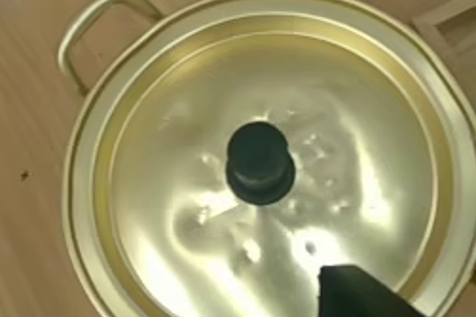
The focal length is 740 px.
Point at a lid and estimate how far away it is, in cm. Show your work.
Location: (344, 249)
Endpoints: (86, 291), (453, 83)
Size in the image = sqrt((453 - 86)^2 + (291 - 83)^2) = 422 px
True size: about 16.8 cm
Distance = focal length * true size / size in the image = 740 * 16.8 / 422 = 29.5 cm
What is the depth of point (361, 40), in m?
0.310
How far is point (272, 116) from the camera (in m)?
0.301
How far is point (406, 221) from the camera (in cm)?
27.7
